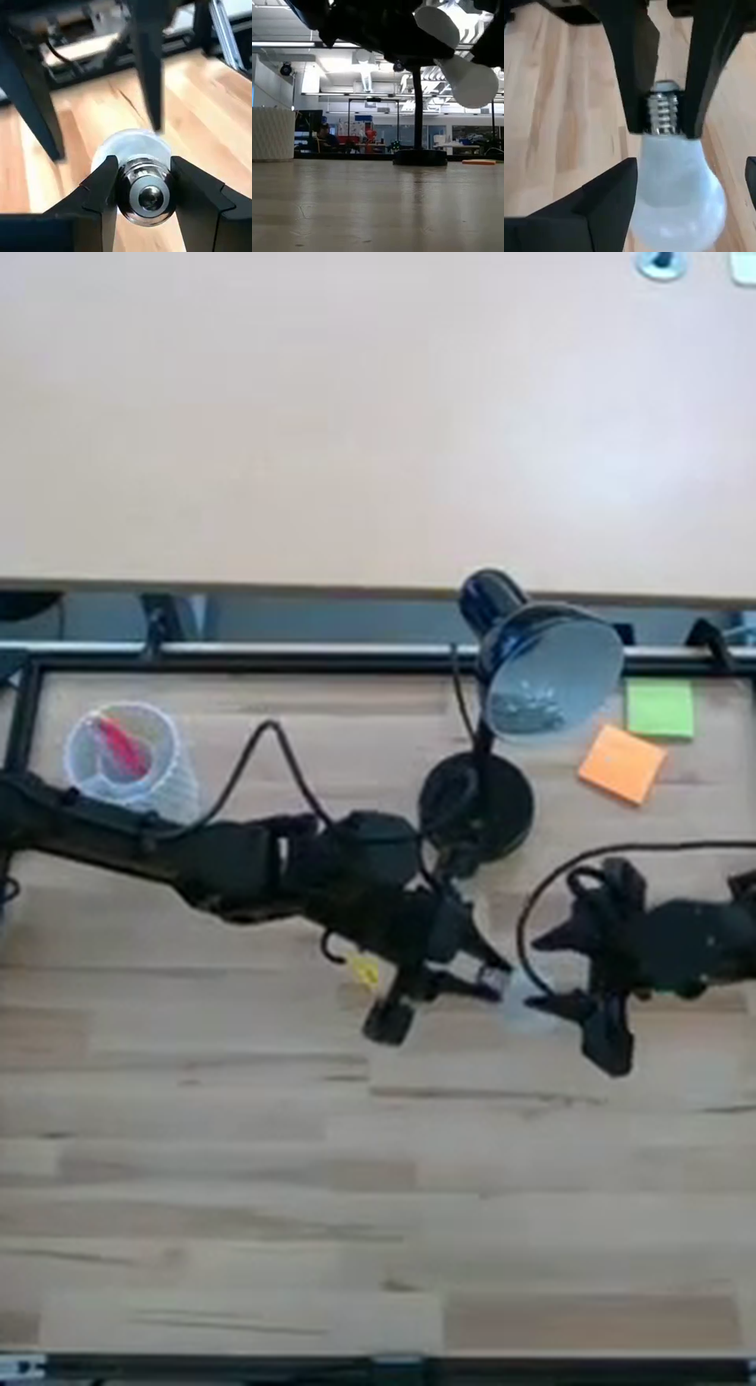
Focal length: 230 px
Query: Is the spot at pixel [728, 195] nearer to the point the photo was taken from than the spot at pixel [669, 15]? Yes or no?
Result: Yes
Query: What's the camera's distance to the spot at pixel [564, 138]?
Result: 34.5 cm
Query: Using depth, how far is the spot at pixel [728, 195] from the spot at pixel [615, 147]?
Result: 15.3 cm
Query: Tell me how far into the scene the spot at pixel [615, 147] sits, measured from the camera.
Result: 31.2 cm
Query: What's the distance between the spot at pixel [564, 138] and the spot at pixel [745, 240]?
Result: 26.1 cm
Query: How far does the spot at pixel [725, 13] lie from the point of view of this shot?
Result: 9.6 cm
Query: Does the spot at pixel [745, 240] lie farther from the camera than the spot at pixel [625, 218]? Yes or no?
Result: Yes
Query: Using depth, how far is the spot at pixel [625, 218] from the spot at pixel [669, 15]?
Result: 41.9 cm
